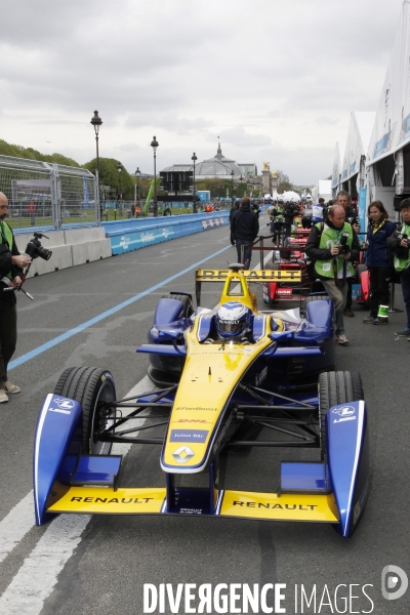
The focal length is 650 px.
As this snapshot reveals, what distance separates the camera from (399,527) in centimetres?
352

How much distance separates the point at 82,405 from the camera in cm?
402

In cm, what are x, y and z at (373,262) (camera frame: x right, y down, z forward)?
(247, -65, 948)

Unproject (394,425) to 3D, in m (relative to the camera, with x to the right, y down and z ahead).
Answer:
(1.48, 0.93, 5.08)

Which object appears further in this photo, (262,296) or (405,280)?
(262,296)

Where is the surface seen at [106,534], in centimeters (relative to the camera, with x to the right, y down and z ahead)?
(-53, 122, 347)

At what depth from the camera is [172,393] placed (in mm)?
4984

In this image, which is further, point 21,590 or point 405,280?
point 405,280

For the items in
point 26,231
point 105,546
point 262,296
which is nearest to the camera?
point 105,546

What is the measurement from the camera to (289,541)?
3.38 m

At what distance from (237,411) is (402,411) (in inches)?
79.4

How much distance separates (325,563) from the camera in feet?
10.4

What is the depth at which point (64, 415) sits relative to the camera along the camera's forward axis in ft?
12.4

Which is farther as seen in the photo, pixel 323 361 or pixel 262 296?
pixel 262 296

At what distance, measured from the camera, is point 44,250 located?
5973mm

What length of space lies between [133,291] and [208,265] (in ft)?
16.1

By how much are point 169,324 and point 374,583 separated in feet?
11.1

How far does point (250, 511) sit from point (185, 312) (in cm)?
363

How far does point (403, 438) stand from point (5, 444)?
2.95 meters

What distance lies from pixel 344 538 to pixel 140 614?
1151 millimetres

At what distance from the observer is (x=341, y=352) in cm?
758

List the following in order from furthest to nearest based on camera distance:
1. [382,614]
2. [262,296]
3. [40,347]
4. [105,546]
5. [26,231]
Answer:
[26,231] > [262,296] > [40,347] > [105,546] > [382,614]

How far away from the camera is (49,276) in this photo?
15.3 meters
